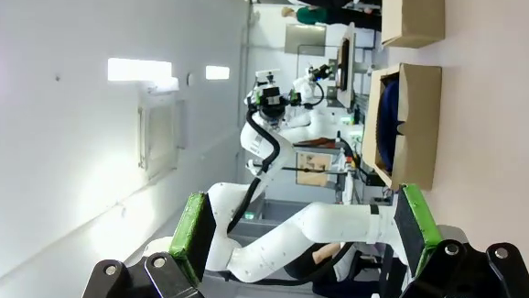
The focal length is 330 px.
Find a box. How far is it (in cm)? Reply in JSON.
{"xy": [421, 82], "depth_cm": 58.6}
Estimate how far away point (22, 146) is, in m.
1.33
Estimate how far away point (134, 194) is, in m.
2.45
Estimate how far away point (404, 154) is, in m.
0.59
